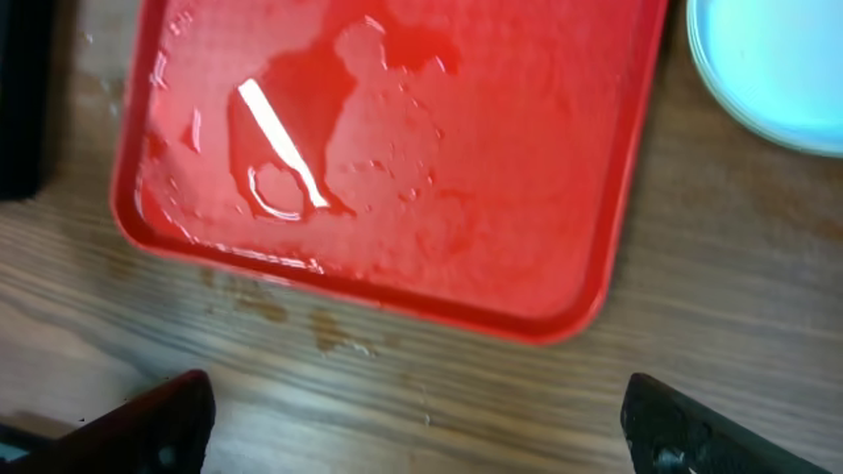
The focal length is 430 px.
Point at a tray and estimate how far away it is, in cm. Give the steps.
Pixel: (394, 157)
Edges: (127, 87), (629, 177)
Span in pixels = √((629 - 127)² + (177 - 87)²) = 510 px
Actual span ≈ 40.8 cm
Distance from the camera = focal length · actual span / span in pixels = 430 · 40.8 / 510 = 34.4 cm
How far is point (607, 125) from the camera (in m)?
0.294
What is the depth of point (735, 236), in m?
0.279
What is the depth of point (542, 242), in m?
0.303
